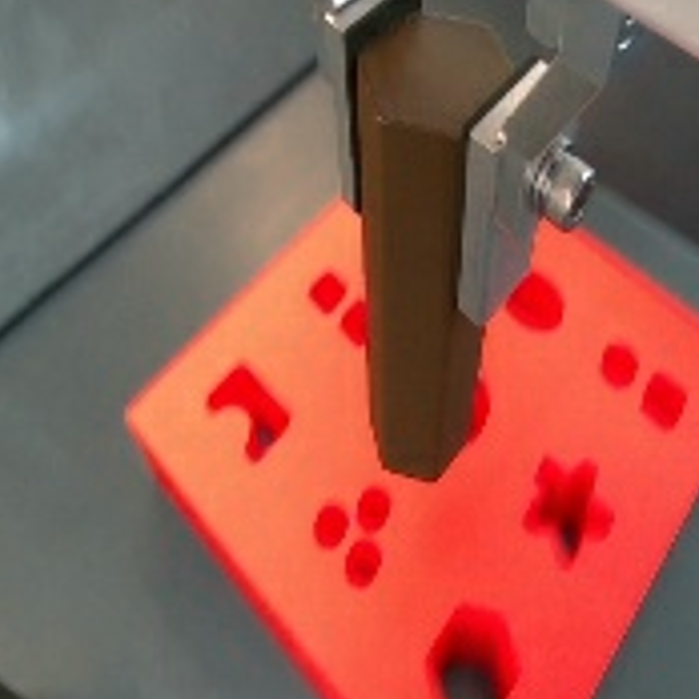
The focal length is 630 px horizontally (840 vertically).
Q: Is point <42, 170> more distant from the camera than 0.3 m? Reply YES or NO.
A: YES.
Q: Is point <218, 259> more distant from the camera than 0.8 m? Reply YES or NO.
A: NO.
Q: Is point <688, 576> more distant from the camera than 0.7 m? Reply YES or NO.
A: NO.
